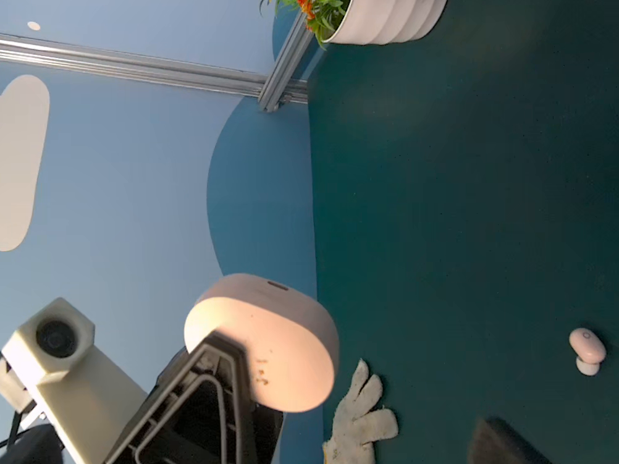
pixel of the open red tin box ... not in the image
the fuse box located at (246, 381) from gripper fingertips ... not visible
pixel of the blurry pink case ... (275, 316)
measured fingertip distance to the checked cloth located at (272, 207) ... no checked cloth in this image
